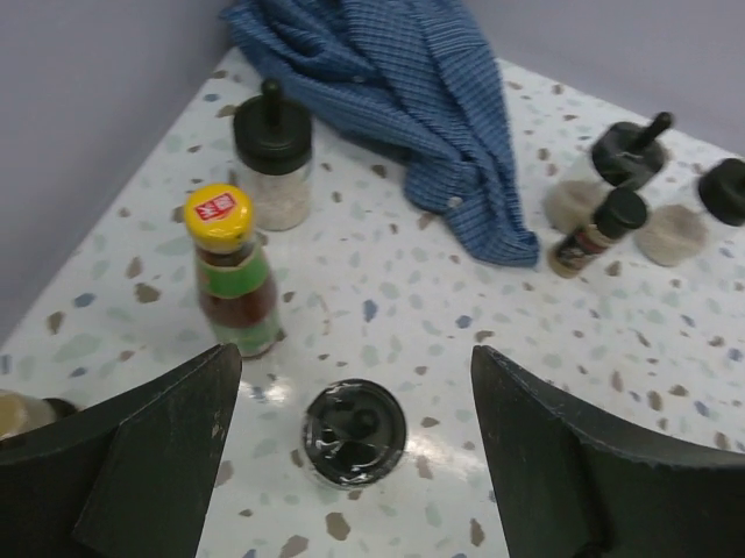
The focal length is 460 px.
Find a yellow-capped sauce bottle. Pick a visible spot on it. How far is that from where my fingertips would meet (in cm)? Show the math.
Where the fingertips would meet: at (354, 357), depth ≈ 14.8 cm
Yellow-capped sauce bottle: at (236, 285), depth ≈ 25.4 cm
Ahead = object depth - fingertip depth = 25.4 - 14.8 = 10.6 cm
Right of the fingertips ≈ -7.2 cm
Down from the fingertips ≈ -2.3 cm
Distance = √(ahead² + right² + down²) = √(10.6² + (-7.2)² + (-2.3)²) = 13.0 cm
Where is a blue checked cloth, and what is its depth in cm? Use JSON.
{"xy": [397, 72], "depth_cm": 45.0}
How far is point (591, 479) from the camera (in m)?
0.068
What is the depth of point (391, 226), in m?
0.454
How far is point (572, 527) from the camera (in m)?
0.075
